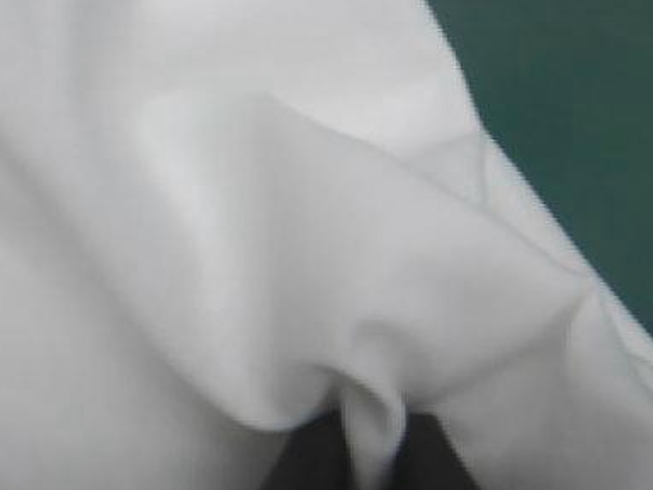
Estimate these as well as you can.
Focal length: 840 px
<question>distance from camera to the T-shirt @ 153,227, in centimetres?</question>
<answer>Roughly 12.1 centimetres.</answer>
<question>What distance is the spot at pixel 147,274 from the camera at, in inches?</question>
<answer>Roughly 4.8 inches.</answer>
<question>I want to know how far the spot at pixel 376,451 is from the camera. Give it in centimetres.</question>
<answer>Roughly 11.4 centimetres.</answer>
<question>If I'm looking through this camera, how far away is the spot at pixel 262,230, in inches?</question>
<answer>Roughly 4.9 inches.</answer>
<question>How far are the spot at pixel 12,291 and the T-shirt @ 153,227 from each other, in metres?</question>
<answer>Roughly 0.024 metres.</answer>
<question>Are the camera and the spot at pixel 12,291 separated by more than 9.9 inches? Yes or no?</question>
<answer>No.</answer>
